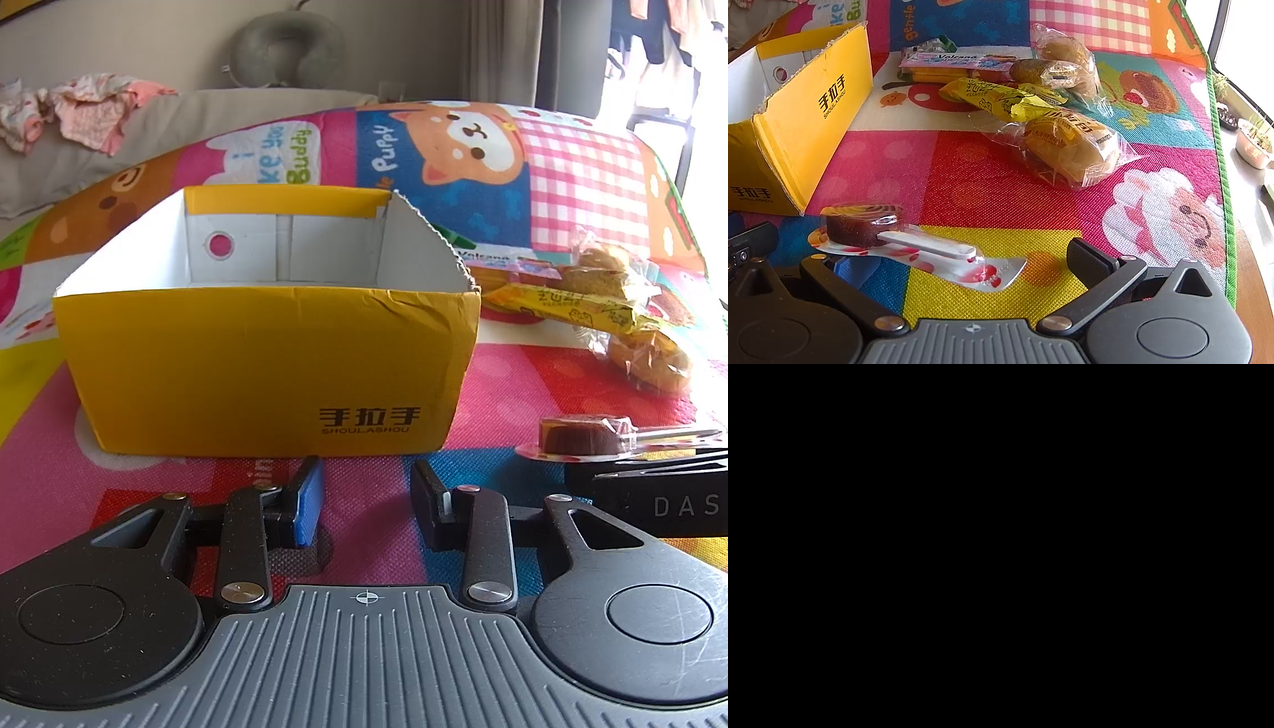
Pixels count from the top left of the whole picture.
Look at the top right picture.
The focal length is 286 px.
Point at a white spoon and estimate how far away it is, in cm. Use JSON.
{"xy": [901, 240], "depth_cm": 11.2}
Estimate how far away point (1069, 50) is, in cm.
23.3
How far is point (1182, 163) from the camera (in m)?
0.209
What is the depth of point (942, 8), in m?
0.347
